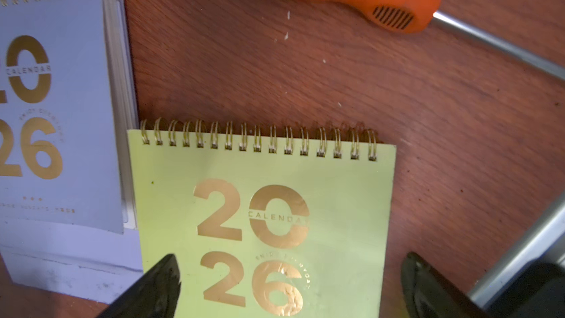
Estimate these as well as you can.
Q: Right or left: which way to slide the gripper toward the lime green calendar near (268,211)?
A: Left, no doubt.
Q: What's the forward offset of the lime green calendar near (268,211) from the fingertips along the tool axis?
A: 0.03 m or so.
